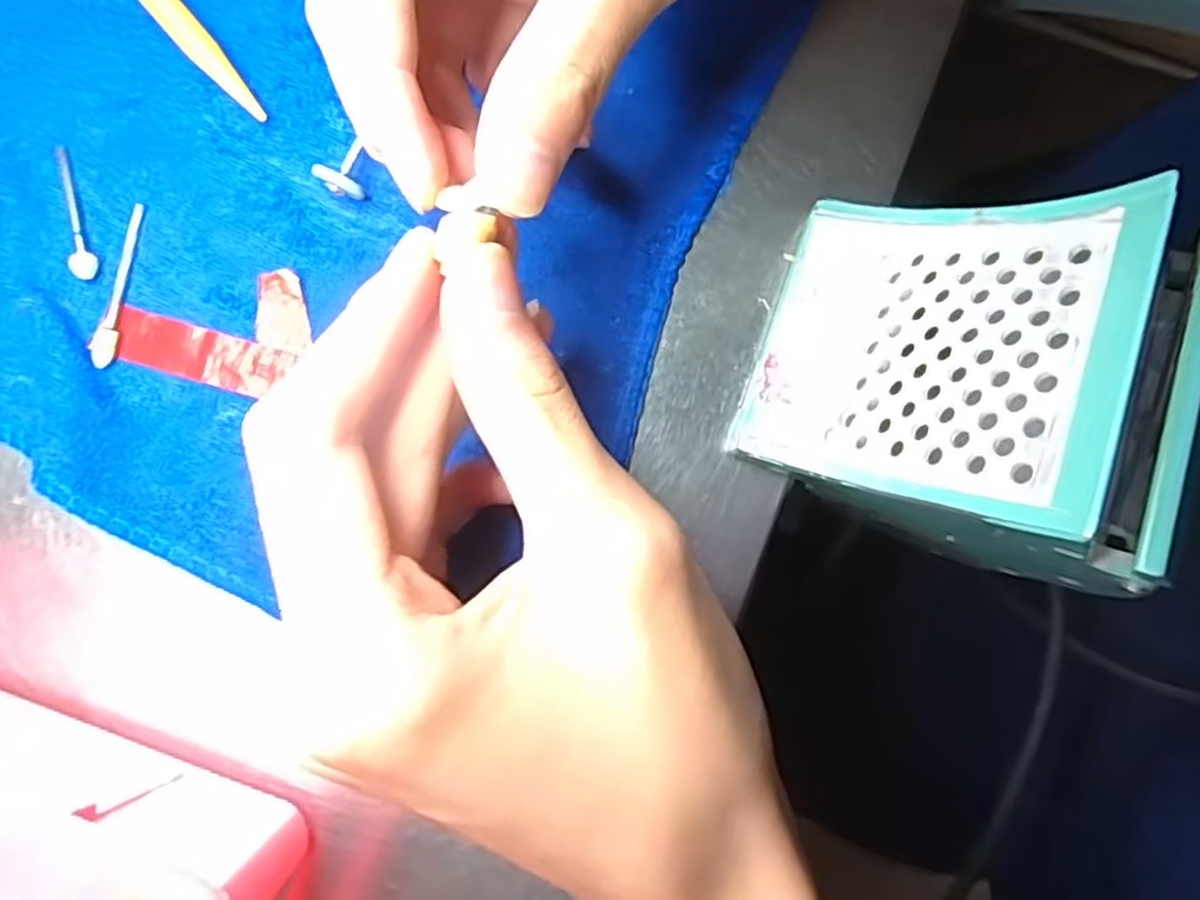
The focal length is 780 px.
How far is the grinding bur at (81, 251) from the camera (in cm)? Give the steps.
Edges: (56, 150), (95, 281)
Real size ~ 3.8 cm
Size in the image = sqrt((95 - 56)**2 + (281 - 150)**2) = 137 px
Depth = focal length * real size / size in the image = 780 * 3.8 / 137 = 21.6 cm
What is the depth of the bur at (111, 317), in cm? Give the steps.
Edges: (139, 202), (97, 369)
Real size ~ 4.7 cm
Size in the image = sqrt((139 - 97)**2 + (369 - 202)**2) = 172 px
Depth = focal length * real size / size in the image = 780 * 4.7 / 172 = 21.3 cm
